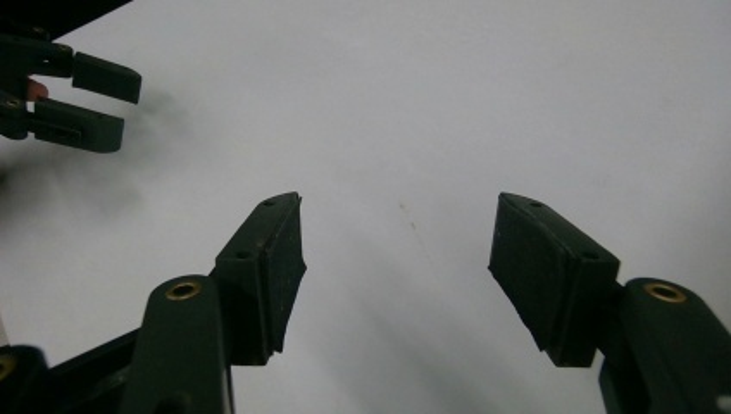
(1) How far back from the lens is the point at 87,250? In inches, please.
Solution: 8.6
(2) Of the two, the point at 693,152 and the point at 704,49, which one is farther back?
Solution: point at 704,49
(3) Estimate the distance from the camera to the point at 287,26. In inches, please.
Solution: 12.9
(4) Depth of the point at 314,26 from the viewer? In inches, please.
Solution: 12.5
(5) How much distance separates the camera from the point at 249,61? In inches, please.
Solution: 12.1
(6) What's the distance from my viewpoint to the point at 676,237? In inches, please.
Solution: 6.3
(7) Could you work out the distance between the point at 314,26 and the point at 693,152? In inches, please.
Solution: 10.9
